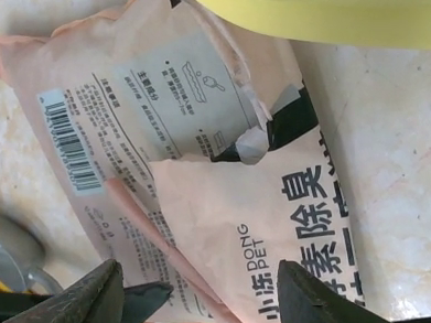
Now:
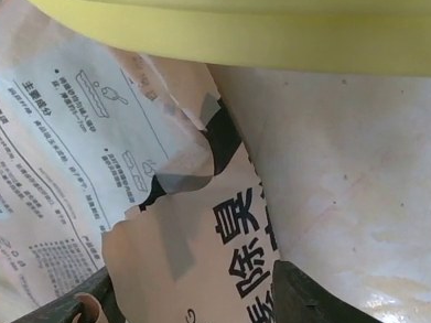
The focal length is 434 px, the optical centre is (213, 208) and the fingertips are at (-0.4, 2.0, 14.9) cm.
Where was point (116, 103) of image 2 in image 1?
[214, 90]
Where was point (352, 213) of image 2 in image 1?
[419, 184]
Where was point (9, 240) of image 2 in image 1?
[102, 212]
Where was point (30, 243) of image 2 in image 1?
[121, 215]
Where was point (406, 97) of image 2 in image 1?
out of view
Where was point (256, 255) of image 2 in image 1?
[323, 214]
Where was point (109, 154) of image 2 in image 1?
[202, 135]
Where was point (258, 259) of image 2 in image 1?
[324, 218]
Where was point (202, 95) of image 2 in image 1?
[283, 86]
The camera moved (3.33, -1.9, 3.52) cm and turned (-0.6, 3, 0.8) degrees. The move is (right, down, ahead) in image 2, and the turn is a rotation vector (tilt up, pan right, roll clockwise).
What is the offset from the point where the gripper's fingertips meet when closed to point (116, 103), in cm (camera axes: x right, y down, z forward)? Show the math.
Same point in image 1: (214, 90)
Lens distortion: small
With the camera's turn undone = (214, 90) rotated by (0.6, -3, -0.8) degrees = (190, 85)
Parallax in x = 190 − 116 = 74 px
Pixels from centre = 190 − 213 = -23 px
Depth = (focal length × move right − pixels from centre × move ahead) / parallax = (434 × 3.33 − (-23) × 3.52) / 74 = (1445.22 − (-80.96)) / 74 = 1526.18 / 74 = 20.6 cm
Right of the camera = (x − centre x) × depth / focal length = (116 − 213) × 20.6 / 434 = -4.6 cm
Down from the camera = (y − centre y) × depth / focal length = (103 − 208) × 20.6 / 434 = -5.0 cm
From the fingertips = (right, down, depth) − fingertips = (-4.6, -5.0, 20.6) − (-0.4, 2.0, 14.9) = (-4.2, -7.0, 5.7) cm
Between the fingers? no
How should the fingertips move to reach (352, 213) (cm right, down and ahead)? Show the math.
Same point in image 1: (419, 184)
Lens distortion: small
With the camera's turn undone = (419, 184) rotated by (0.6, -3, -0.8) degrees = (392, 177)
Parallax in x = 392 − 352 = 40 px
Pixels from centre = 392 − 213 = 179 px
Depth = (focal length × move right − pixels from centre × move ahead) / parallax = (434 × 3.33 − 179 × 3.52) / 40 = (1445.22 − 630.08) / 40 = 815.14 / 40 = 20.4 cm
Right of the camera = (x − centre x) × depth / focal length = (352 − 213) × 20.4 / 434 = 6.5 cm
Down from the camera = (y − centre y) × depth / focal length = (213 − 208) × 20.4 / 434 = 0.2 cm
From the fingertips = (right, down, depth) − fingertips = (6.5, 0.2, 20.4) − (-0.4, 2.0, 14.9) = (6.9, -1.8, 5.5) cm
Between the fingers? no
